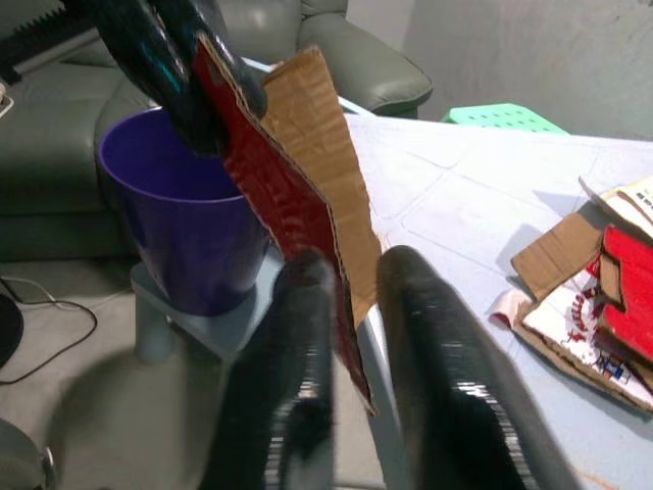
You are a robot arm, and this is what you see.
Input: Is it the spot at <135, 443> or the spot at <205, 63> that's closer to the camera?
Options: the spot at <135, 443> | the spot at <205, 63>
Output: the spot at <205, 63>
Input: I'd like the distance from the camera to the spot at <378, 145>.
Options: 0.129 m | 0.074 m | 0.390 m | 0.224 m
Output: 0.390 m
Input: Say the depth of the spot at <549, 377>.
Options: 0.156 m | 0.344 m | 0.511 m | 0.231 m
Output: 0.231 m
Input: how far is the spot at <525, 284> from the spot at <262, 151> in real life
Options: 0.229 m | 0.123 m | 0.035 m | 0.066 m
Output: 0.229 m
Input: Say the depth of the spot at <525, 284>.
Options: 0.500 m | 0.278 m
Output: 0.278 m
